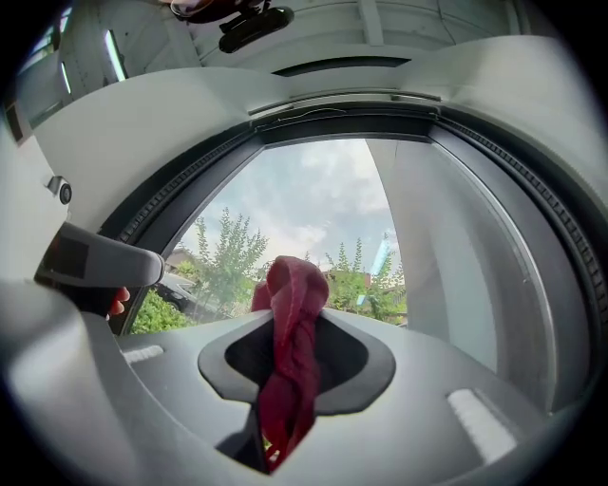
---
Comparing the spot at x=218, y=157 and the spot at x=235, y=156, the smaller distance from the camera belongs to the spot at x=218, y=157.
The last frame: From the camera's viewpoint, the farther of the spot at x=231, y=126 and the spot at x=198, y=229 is the spot at x=198, y=229.
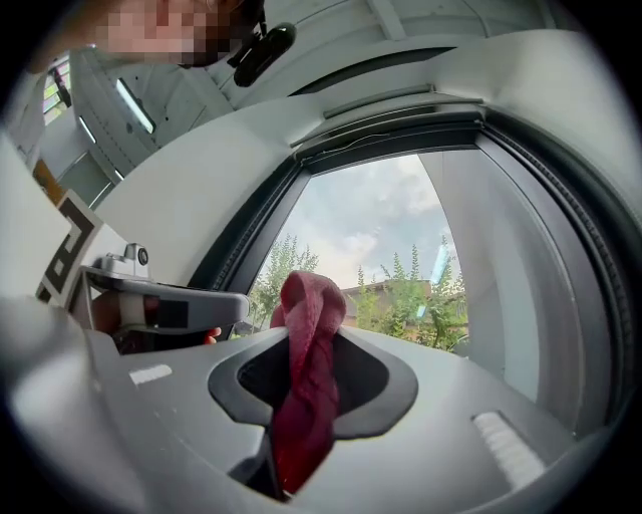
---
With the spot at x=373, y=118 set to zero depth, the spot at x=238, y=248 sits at -5.9cm.
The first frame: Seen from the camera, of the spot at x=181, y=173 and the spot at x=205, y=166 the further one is the spot at x=205, y=166.
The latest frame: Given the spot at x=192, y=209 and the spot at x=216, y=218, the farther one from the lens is the spot at x=216, y=218.
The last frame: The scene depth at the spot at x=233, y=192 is 35.8cm.
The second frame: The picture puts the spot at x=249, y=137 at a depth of 38.2cm.
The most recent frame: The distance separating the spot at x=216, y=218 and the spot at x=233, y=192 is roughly 9.0cm.
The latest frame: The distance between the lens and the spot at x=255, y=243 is 37.2cm.
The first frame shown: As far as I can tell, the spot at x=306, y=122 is 41.7cm from the camera.
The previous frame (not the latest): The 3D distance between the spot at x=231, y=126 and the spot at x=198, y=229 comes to 250.8cm.
